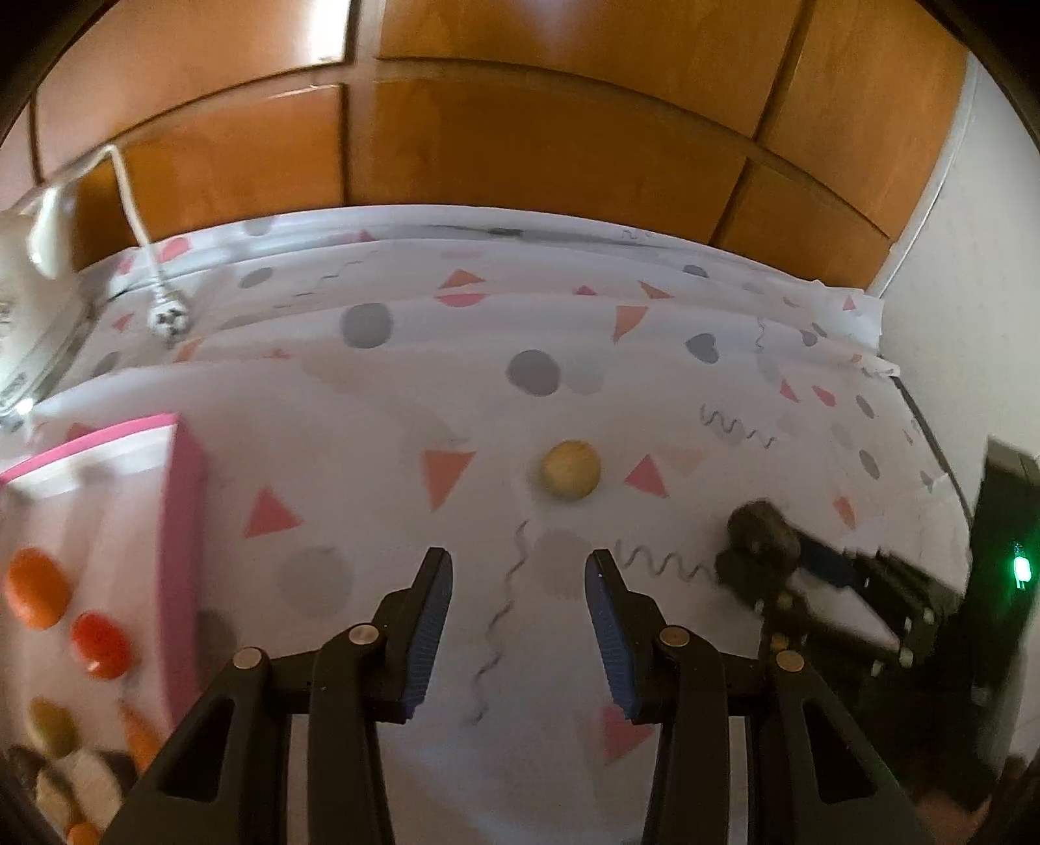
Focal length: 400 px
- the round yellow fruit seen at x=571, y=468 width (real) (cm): 2.7
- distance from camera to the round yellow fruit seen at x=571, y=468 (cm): 17.4
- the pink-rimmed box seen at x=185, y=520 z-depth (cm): 11.9
